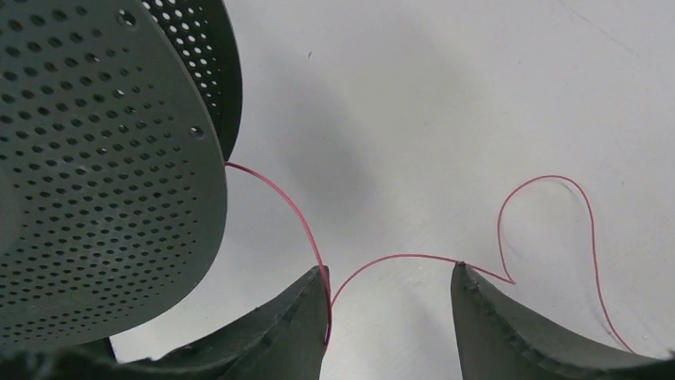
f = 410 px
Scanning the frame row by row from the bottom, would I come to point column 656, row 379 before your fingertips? yes
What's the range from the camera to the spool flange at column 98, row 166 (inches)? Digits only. 4.2
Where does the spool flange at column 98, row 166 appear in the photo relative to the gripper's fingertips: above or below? above
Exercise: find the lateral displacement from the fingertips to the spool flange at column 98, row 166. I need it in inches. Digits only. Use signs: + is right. -3.0
